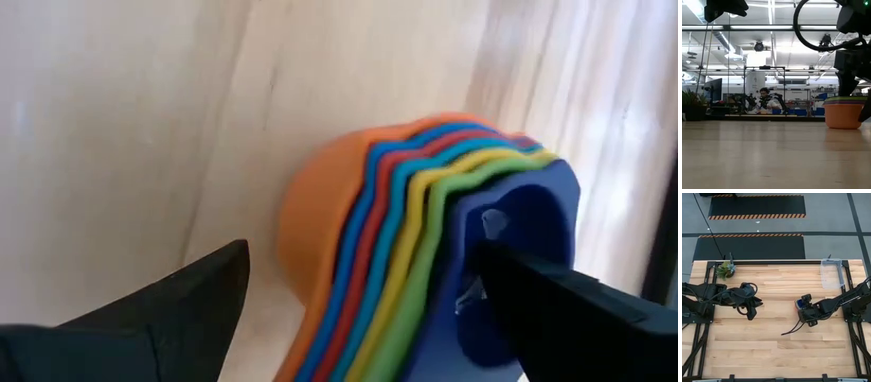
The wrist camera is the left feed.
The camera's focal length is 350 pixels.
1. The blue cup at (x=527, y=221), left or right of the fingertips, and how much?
right: 46 millimetres
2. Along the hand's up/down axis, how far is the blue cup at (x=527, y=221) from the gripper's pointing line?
up: 12 millimetres
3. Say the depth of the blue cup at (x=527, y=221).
102 millimetres
